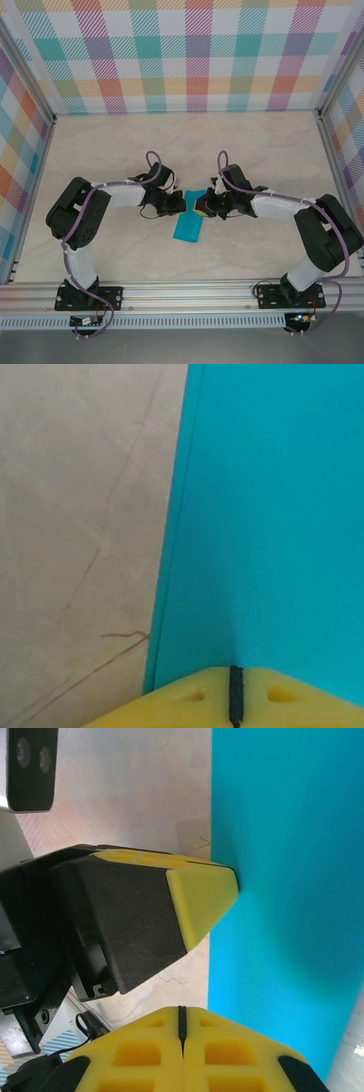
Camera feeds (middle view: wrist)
- How far back from the lens is the spot at pixel 238,399, in cm? Number only.
= 7.4
- Estimate the distance that separates the spot at pixel 238,399 and the spot at pixel 84,572. Measure in cm. Number only.
= 3.2
- Checking: how far is the spot at pixel 77,402 from my camera right now, in cm? Number only.
= 6.2
- What depth would a depth sensor at the camera report for the spot at pixel 43,714, in cm? Number only.
= 7.6
- Compute the depth of the spot at pixel 84,572 in camera coordinates. Measure in cm. Number only.
= 7.1
- What's the camera's distance to the spot at pixel 127,700, in cm? Number only.
= 8.4
